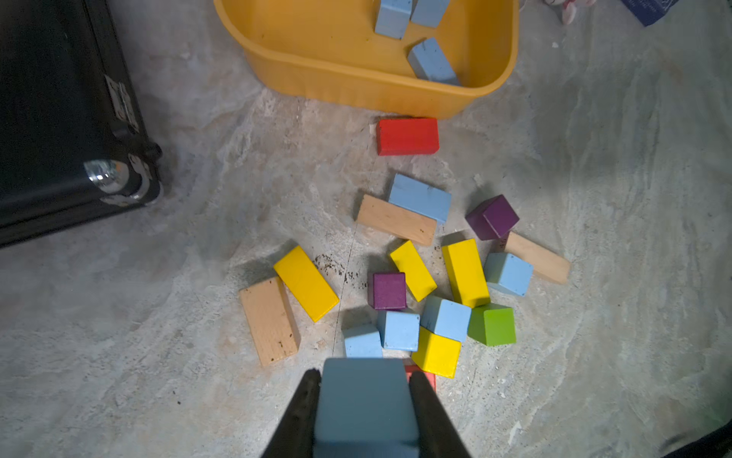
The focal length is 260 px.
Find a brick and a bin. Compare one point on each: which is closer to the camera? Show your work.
Brick: at (420, 197), depth ≈ 24.8 cm
Bin: at (357, 85), depth ≈ 21.2 cm
Comparison: 21.2 < 24.8
Answer: bin
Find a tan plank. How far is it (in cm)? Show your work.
Pixel: (396, 219)
Opposite edges: (359, 207), (434, 233)
Size in pixels = √((434 − 359)² + (233 − 207)²) = 79 px
Physical size ≈ 7.5 cm
Depth = focal length × physical size / size in pixels = 260 × 7.5 / 79 = 24.7 cm
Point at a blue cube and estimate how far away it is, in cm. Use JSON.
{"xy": [366, 404], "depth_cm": 7.9}
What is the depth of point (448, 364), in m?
0.222
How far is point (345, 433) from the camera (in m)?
0.071
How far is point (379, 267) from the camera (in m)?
0.251
